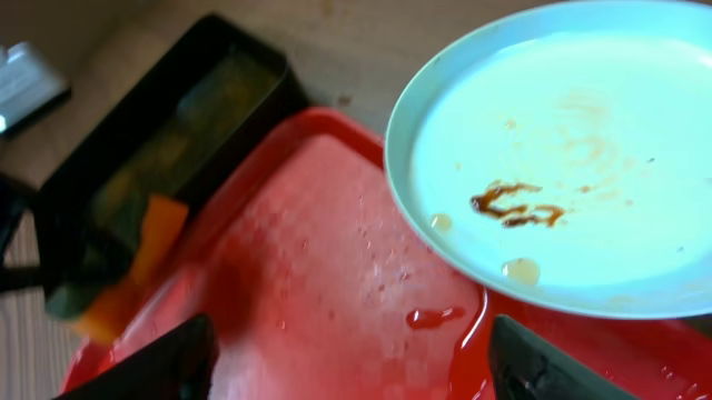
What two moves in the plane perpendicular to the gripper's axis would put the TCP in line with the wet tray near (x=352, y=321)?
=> Move the gripper 0.1 centimetres to the left and 7.5 centimetres down.
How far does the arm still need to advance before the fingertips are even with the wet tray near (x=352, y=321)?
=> Something like 8.3 centimetres.
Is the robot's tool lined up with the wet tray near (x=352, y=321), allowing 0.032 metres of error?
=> Nope
